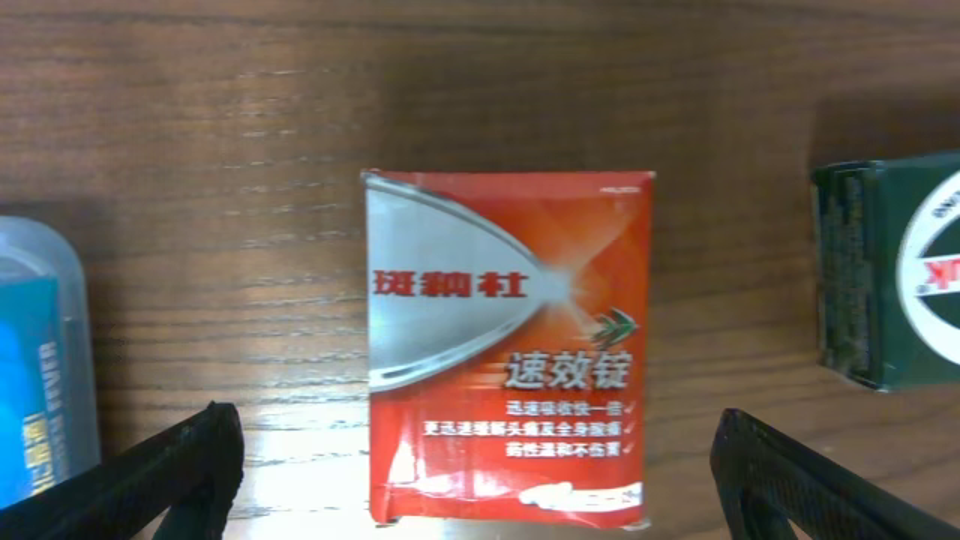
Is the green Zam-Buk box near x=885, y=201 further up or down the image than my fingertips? up
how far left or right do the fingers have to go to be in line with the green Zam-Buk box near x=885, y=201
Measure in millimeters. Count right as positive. 106
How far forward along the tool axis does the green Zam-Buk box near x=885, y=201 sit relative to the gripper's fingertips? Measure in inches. 1.9
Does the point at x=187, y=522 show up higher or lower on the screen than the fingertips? lower
